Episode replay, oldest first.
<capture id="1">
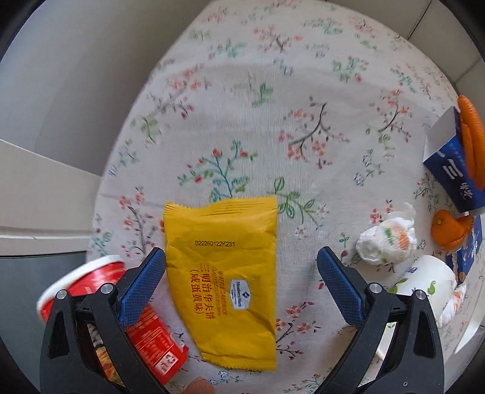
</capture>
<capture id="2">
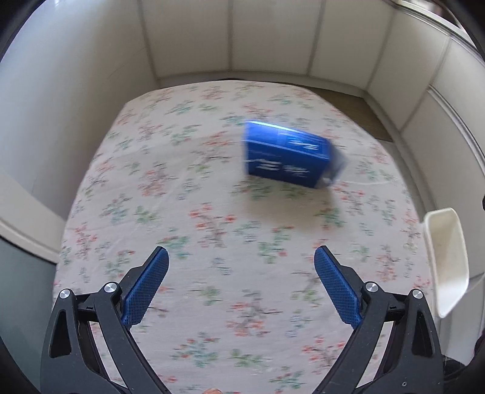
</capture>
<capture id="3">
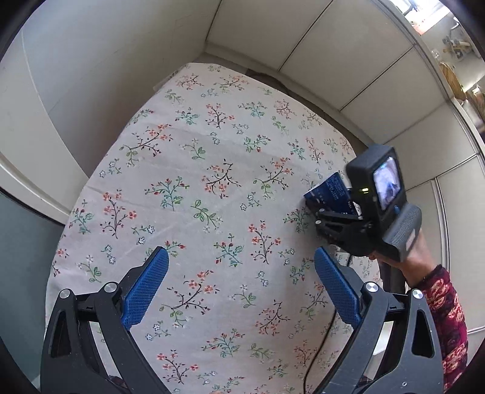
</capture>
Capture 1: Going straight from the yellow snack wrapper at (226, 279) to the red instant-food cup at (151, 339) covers seven centimetres.
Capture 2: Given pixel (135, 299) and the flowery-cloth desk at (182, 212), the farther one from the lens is the flowery-cloth desk at (182, 212).
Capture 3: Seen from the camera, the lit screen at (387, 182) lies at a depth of fifteen centimetres.
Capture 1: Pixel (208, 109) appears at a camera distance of thirteen centimetres.
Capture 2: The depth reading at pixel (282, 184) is twenty-five centimetres.
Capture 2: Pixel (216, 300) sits eighteen centimetres from the camera.
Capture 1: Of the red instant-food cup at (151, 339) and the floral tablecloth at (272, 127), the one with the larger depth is the floral tablecloth.
